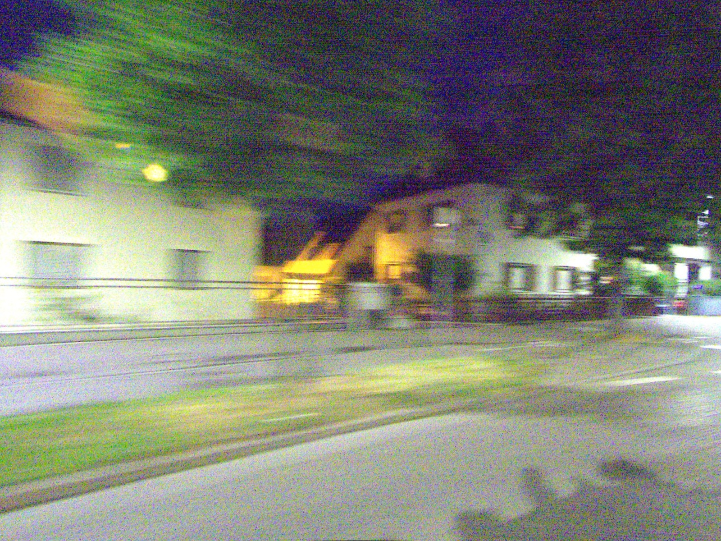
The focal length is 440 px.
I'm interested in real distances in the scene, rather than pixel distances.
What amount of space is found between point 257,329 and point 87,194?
26.7 ft

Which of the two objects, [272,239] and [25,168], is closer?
[25,168]

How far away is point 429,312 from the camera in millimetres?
21354

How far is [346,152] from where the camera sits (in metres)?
4.62

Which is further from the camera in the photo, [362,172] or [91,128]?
[362,172]

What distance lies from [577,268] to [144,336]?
23.0 meters

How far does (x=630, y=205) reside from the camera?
442 inches

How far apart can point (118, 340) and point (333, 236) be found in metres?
29.6

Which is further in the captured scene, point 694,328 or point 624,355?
point 694,328

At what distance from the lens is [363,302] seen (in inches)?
469

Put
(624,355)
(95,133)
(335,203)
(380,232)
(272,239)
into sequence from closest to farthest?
(95,133), (335,203), (624,355), (380,232), (272,239)

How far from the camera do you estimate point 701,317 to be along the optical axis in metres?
20.5

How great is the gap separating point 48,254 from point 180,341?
322 inches

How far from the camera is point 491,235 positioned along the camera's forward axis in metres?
21.4

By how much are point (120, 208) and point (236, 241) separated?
4015 millimetres

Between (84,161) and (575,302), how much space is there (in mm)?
19762

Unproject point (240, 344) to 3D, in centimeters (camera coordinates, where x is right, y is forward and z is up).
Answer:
(-233, 864, -138)

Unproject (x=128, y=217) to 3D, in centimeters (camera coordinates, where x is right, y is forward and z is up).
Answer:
(-778, 1494, 171)

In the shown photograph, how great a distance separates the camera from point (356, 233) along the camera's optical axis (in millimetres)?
36181

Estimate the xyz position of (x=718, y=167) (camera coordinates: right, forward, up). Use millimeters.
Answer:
(9411, 11615, 2611)

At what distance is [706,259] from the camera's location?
3336cm

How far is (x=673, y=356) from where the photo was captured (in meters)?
9.20

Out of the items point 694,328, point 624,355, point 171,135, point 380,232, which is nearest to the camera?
point 171,135
